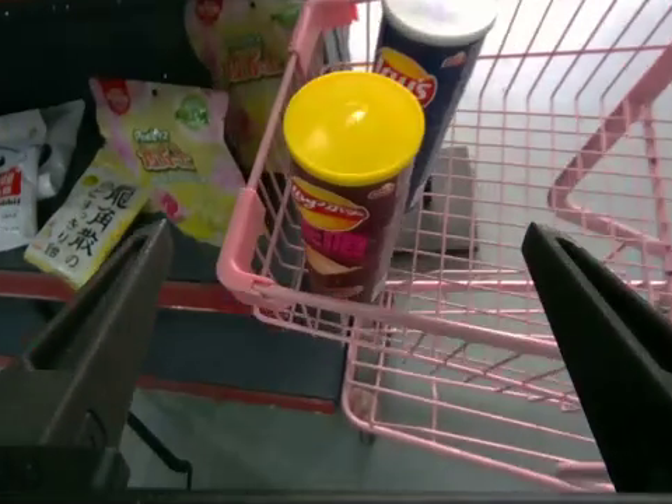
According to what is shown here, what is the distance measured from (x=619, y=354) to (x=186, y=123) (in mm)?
428

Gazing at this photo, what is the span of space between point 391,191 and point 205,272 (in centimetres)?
37.6

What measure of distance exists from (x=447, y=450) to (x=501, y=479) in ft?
0.526

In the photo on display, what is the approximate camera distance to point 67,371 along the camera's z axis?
6.8 cm

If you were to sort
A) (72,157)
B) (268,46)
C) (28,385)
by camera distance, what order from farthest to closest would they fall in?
(72,157) > (268,46) > (28,385)

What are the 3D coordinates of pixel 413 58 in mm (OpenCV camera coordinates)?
(47, -119, 286)

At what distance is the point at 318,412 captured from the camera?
0.885 m

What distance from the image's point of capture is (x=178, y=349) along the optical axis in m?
0.938

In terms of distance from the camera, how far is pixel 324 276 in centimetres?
33.1

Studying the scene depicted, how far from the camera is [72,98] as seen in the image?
2.325 feet

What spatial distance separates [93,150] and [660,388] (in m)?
0.773

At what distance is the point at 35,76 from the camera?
2.218 ft

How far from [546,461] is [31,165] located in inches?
38.75

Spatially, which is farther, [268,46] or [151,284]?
[268,46]

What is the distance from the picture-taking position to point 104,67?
64.6 centimetres

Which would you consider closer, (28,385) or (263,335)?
(28,385)

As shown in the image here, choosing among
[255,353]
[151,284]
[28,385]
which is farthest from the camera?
[255,353]

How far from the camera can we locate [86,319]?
0.256 ft

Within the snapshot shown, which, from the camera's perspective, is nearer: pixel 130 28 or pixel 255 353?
pixel 130 28

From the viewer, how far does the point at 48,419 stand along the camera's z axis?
5.9 cm

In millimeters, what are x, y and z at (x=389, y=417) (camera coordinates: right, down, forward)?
(104, 328, 914)

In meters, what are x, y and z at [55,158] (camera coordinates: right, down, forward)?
(-0.422, -0.140, 0.666)

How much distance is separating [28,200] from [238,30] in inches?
15.32
